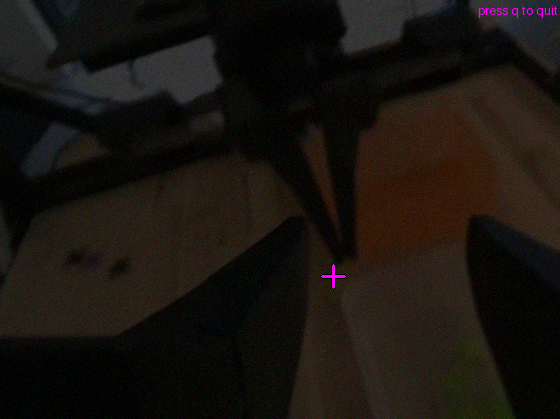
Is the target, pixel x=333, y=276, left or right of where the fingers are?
Left.

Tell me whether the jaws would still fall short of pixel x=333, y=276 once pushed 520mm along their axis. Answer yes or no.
no

